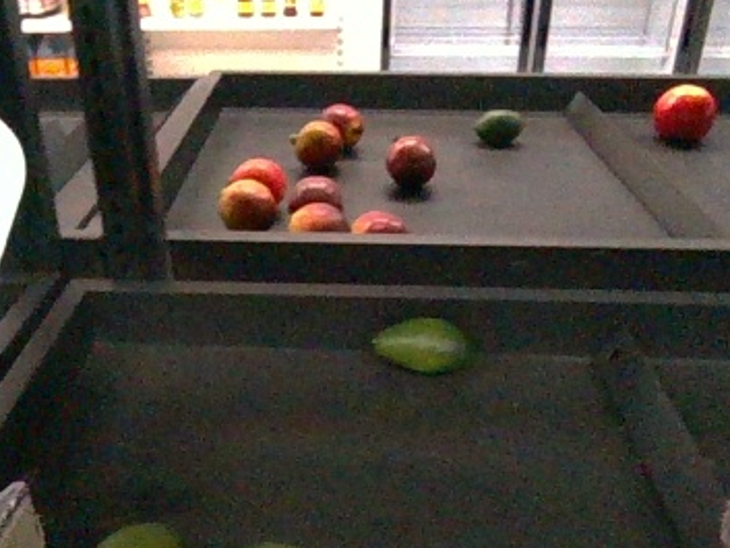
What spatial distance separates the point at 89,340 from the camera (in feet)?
2.771

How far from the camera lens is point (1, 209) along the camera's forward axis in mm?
295

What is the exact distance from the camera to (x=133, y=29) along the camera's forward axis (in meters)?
0.796

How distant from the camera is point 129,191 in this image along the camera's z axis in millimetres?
854

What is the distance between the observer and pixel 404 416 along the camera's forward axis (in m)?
0.814

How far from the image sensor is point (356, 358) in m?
0.890

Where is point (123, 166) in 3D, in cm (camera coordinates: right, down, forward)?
(-25.0, -11.1, 83.9)

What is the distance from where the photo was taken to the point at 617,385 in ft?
2.798

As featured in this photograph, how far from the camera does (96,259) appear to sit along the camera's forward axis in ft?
2.912

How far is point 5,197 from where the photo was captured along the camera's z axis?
0.299m
